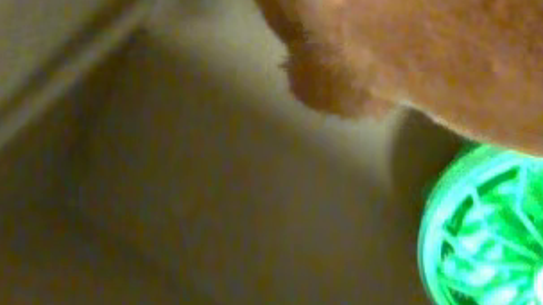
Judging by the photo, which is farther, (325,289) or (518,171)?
(325,289)

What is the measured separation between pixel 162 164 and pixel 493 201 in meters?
0.087

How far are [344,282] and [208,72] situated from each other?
6.8 centimetres

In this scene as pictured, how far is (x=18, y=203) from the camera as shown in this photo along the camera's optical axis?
0.149 meters

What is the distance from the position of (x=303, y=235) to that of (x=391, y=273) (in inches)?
1.02

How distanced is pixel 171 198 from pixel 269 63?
0.047 metres

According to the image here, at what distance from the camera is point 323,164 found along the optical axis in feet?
0.499

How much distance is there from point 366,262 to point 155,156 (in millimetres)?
65

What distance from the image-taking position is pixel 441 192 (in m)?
0.126

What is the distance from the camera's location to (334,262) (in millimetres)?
159

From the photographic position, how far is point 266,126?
5.98 inches

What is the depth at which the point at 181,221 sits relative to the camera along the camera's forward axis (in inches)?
6.47

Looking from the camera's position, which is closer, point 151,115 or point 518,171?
point 518,171

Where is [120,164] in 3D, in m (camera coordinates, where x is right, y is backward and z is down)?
(-0.042, -0.164, 0.003)

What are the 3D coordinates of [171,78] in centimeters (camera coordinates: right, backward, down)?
(-2.6, -15.4, -1.9)

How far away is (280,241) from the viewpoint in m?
0.160

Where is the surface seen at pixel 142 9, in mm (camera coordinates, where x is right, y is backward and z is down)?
(-32, -147, -36)

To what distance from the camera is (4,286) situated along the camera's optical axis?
14.0 cm

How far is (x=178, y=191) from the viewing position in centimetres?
16.2
